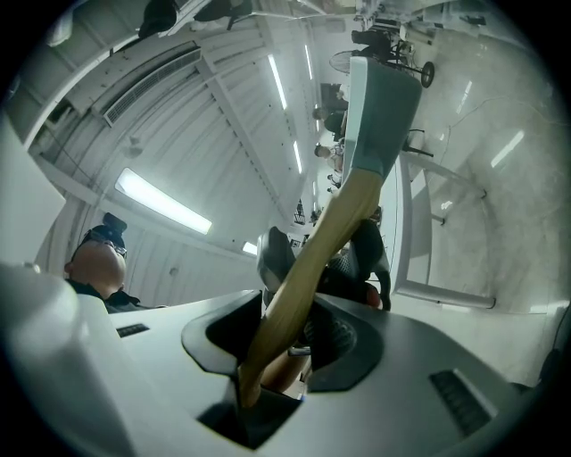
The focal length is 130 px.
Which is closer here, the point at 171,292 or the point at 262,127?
the point at 171,292

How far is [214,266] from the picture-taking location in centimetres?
239.8

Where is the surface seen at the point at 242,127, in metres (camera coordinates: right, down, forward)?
(-0.721, -1.640, 1.870)

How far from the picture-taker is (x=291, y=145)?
403.5cm

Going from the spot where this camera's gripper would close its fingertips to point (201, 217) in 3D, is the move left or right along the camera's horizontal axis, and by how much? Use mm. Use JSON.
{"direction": "left", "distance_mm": 1039}

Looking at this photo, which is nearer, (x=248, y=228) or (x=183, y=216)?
(x=183, y=216)

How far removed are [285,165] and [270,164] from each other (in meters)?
0.944

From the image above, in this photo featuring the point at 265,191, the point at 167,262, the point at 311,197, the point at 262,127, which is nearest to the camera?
the point at 167,262

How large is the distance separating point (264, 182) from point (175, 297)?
3.045 meters

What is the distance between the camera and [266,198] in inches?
142.65

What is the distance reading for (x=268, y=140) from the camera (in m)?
2.884

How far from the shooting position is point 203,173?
172.9cm

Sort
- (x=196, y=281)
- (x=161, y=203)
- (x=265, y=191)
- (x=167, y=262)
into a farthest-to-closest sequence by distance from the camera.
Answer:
(x=265, y=191) > (x=196, y=281) > (x=167, y=262) > (x=161, y=203)

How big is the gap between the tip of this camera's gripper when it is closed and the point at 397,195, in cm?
67.3

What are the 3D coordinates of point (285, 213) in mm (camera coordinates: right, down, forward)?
(0, -474, 4992)

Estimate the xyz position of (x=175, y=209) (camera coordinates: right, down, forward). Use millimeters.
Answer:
(-1143, -177, 1157)

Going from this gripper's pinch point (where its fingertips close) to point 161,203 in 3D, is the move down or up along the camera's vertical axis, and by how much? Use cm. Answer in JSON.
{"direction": "up", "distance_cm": 27.5}

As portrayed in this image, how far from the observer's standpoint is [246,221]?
3.050 meters

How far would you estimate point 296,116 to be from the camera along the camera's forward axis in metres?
3.476

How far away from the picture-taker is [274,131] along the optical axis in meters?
2.977

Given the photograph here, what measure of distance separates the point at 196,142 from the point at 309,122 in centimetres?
452.4

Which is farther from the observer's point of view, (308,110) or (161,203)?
(308,110)

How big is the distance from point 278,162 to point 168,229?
3212 mm

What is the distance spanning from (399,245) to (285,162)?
4154mm

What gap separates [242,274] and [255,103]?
13.123ft

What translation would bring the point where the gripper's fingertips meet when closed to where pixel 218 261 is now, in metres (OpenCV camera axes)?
(-1.340, 0.654, 2.359)

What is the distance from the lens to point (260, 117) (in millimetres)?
2386
